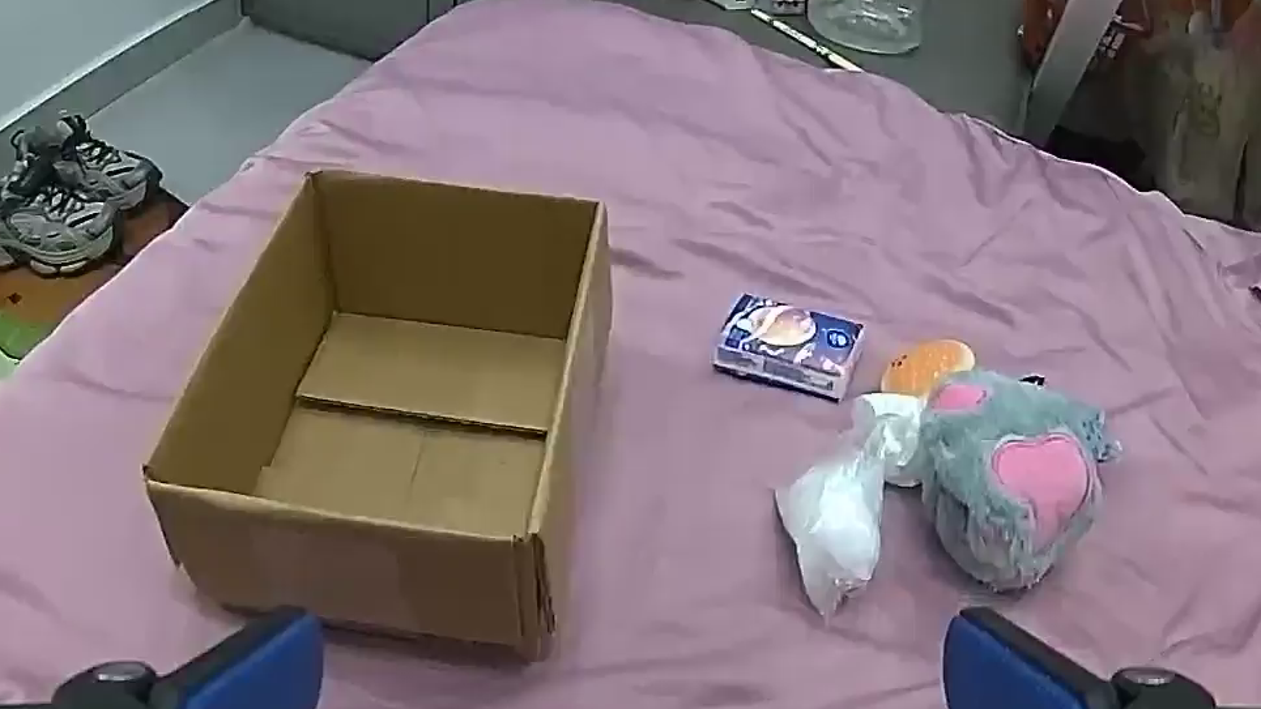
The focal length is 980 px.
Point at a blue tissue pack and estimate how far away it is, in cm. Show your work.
Location: (774, 341)
Opposite edges: (723, 327), (855, 363)
Apparent span = √((855 - 723)² + (363 - 327)²) = 137 px
True span ≈ 7.1 cm
Distance from the camera = focal length · true span / apparent span = 980 · 7.1 / 137 = 50.8 cm
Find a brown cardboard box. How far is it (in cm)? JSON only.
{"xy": [374, 435], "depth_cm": 45.1}
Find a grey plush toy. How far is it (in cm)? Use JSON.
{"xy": [1006, 458], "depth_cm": 37.6}
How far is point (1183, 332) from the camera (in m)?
0.562
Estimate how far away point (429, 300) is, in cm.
49.3
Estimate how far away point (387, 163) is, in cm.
59.9
